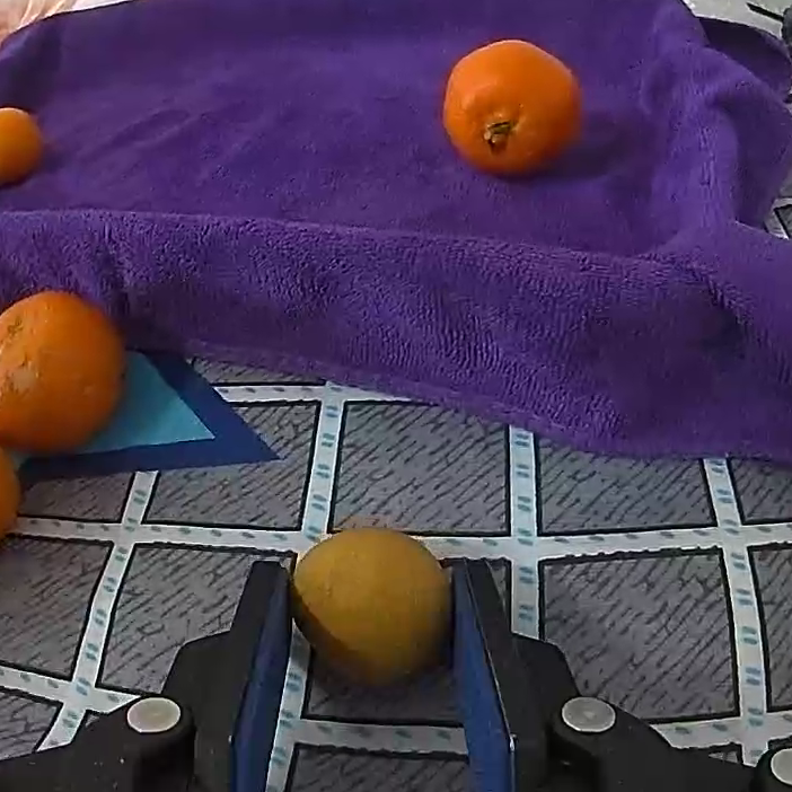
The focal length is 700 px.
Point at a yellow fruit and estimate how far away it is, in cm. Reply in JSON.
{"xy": [372, 601], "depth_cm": 10.7}
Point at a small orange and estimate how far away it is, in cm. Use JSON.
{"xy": [5, 144], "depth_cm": 23.9}
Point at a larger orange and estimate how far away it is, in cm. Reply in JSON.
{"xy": [510, 106], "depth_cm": 18.0}
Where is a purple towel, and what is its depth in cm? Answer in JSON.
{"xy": [301, 227], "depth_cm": 14.5}
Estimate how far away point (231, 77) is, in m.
0.289
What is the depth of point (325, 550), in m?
0.115
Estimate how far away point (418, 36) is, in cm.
27.7
